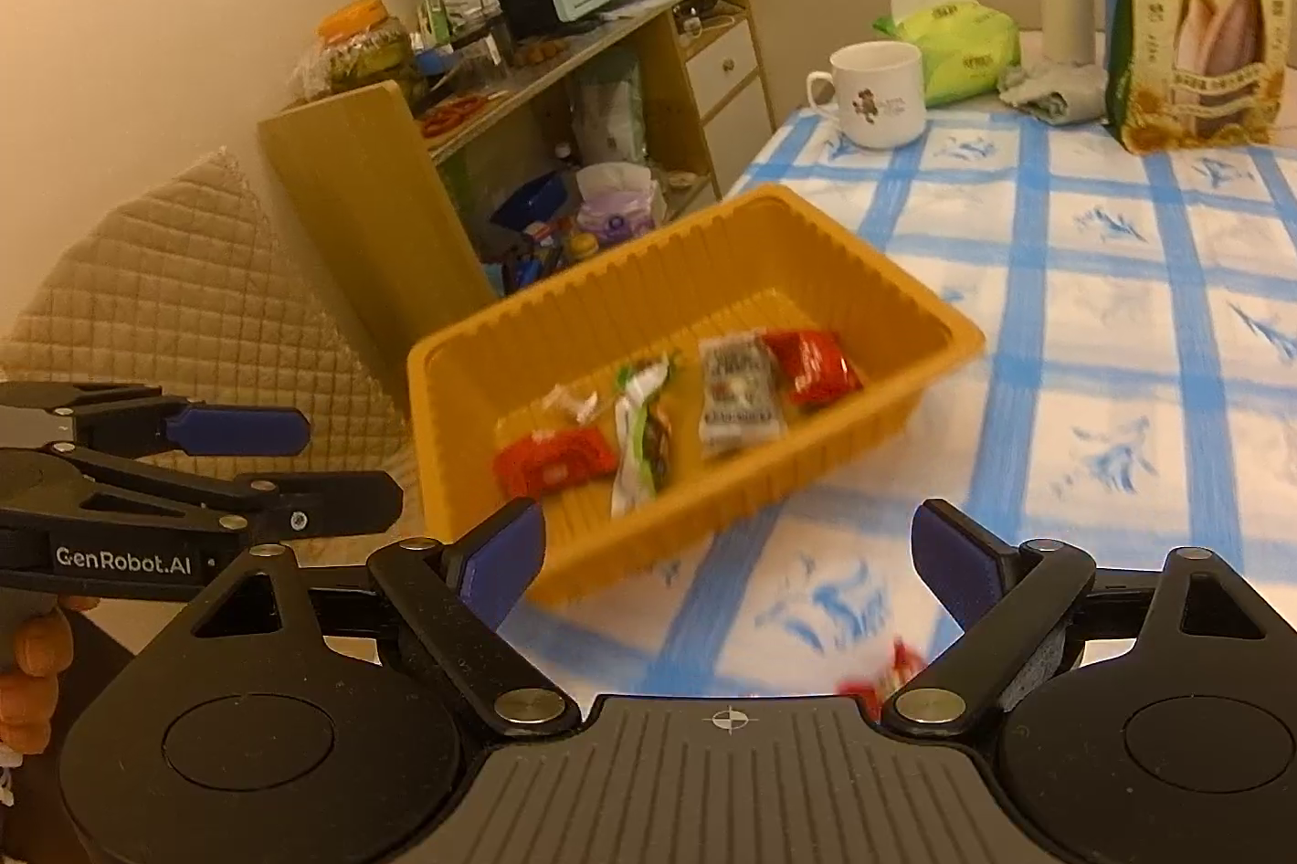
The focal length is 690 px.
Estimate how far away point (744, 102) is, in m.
1.41
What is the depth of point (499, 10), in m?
1.03
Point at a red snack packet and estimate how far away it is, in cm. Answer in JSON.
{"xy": [814, 362], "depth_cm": 36.9}
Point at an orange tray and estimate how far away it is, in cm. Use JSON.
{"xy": [764, 259], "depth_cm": 46.6}
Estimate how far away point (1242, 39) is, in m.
0.43
